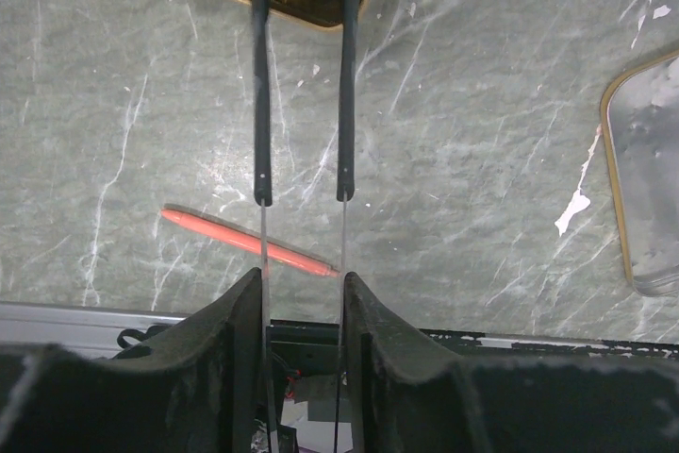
How big is the sideways gap from the hand to the red-orange pen, and which way?
A: 2.9 in to the right
B: 2.9 in to the left
Answer: B
How big is the sideways gap from the hand to the metal tray near 663,99, and which way?
A: 8.8 in to the left
B: 8.8 in to the right
Answer: B
Along the gripper's pointing direction, how far is the fingertip plane from the metal tray near 663,99?
A: 8.3 in
B: 5.9 in
C: 4.2 in
D: 11.7 in
Answer: B
Along the direction of approach, how far does the red-orange pen lie ahead of the tips?
A: 18.0 in
B: 7.1 in
C: 11.3 in
D: 4.5 in
Answer: D
